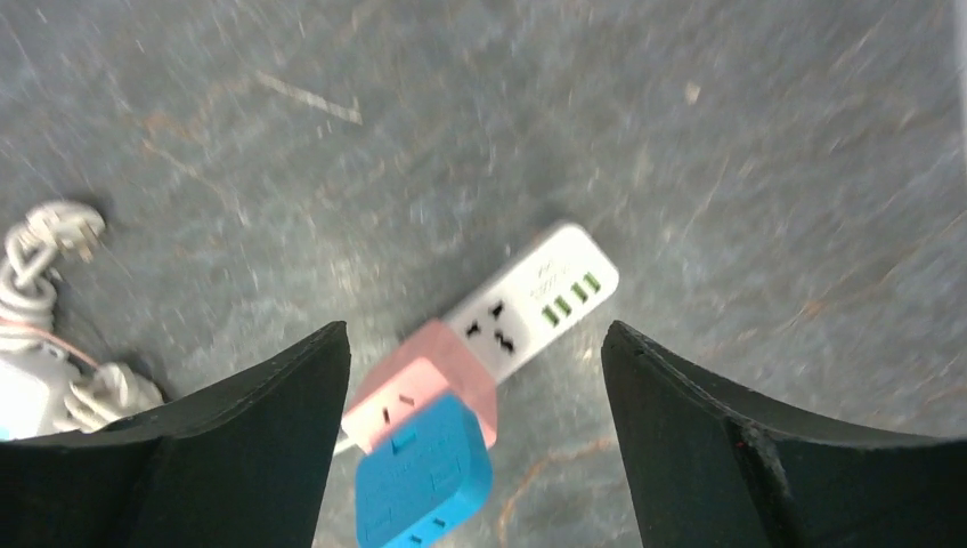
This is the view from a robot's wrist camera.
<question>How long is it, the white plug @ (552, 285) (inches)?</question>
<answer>3.8 in.</answer>
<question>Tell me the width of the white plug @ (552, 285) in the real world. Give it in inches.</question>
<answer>2.1 in.</answer>
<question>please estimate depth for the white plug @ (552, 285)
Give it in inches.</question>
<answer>11.4 in.</answer>
